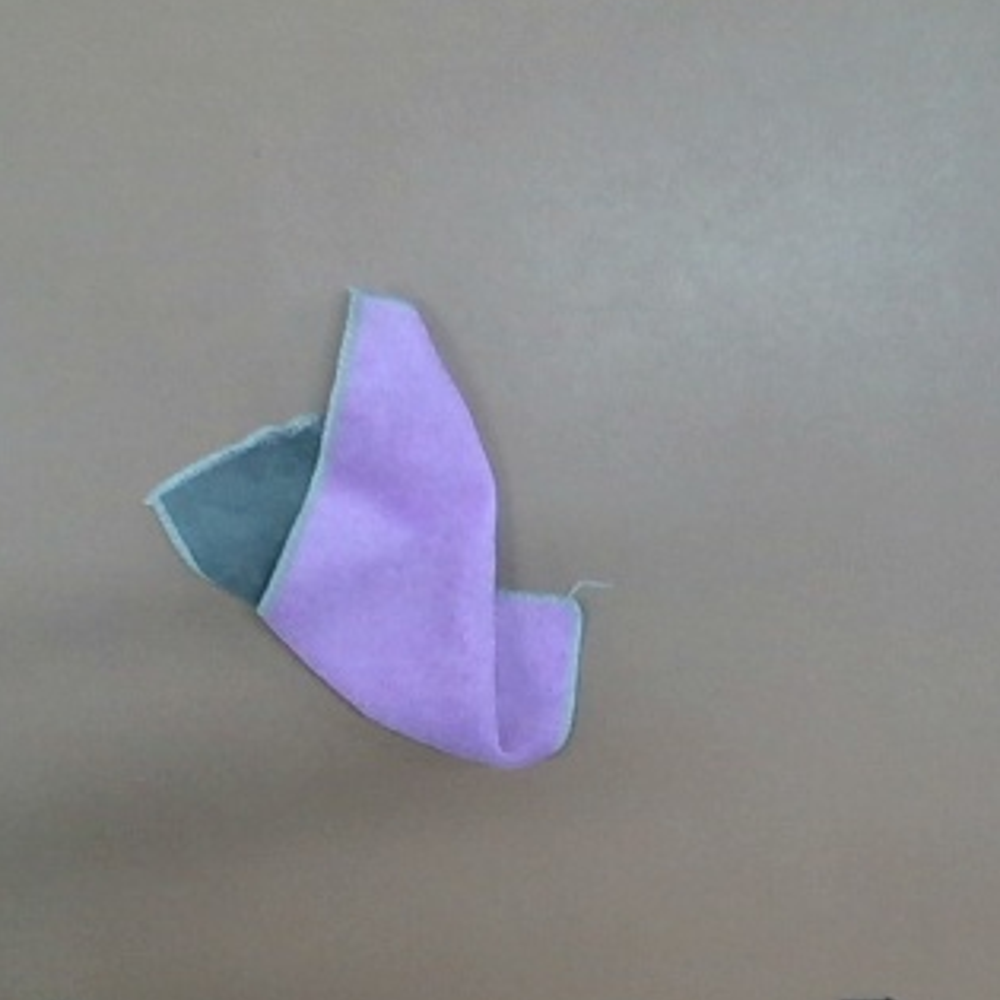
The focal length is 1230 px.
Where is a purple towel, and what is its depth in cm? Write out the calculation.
Pixel: (350, 525)
Edges: (290, 425), (573, 713)
Apparent span = √((573 - 290)² + (713 - 425)²) = 404 px
Actual span ≈ 19.7 cm
Distance from the camera = focal length × actual span / apparent span = 1230 × 19.7 / 404 = 60.0 cm
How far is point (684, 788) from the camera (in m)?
0.620
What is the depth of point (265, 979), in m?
0.635
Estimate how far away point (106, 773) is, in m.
0.620
